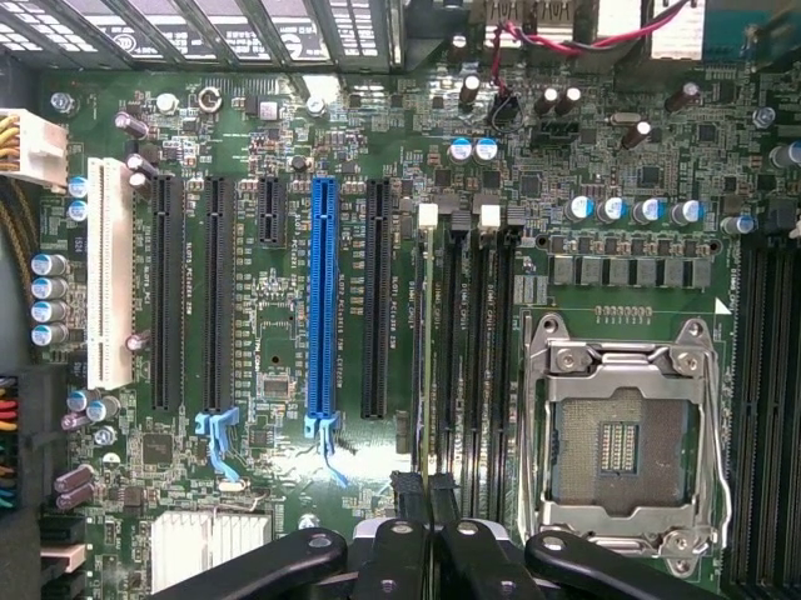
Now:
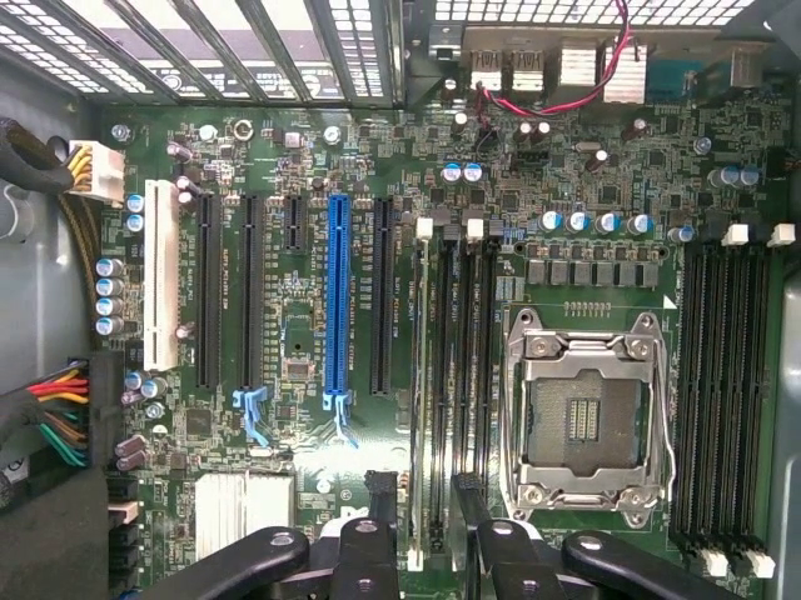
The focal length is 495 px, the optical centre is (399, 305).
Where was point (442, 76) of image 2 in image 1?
[448, 36]
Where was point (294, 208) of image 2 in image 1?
[270, 192]
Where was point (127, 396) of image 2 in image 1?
[68, 420]
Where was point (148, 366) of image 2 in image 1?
[93, 384]
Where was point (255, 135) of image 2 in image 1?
[224, 106]
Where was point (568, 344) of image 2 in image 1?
[601, 357]
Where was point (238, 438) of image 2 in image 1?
[204, 468]
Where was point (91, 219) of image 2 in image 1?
[26, 206]
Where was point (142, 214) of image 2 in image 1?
[85, 200]
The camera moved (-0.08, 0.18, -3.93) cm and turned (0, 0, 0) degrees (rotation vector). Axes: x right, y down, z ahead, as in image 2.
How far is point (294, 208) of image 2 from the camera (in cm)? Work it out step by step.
Match in image 1: (270, 192)
Lens distortion: small
Corrected for the turn = (270, 192) rotated by (0, 0, 0) degrees = (270, 192)
Disparity in x = 270 - 294 = -24 px
Pixels from centre = 270 - 399 = -129 px
Depth = (focal length × move right - pixels from centre × move ahead) / disparity = (495 × (-0.08) - (-129) × (-3.93)) / (-24) = (-39.6 - 506.97) / (-24) = -546.57 / (-24) = 22.8 cm
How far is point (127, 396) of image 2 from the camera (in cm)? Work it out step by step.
Match in image 1: (68, 420)
Lens distortion: small
Corrected for the turn = (68, 420) rotated by (0, 0, 0) degrees = (68, 420)
Disparity in x = 68 - 127 = -59 px
Pixels from centre = 68 - 399 = -331 px
Depth = (focal length × move right - pixels from centre × move ahead) / disparity = (495 × (-0.08) - (-331) × (-3.93)) / (-59) = (-39.6 - 1300.83) / (-59) = -1340.43 / (-59) = 22.7 cm
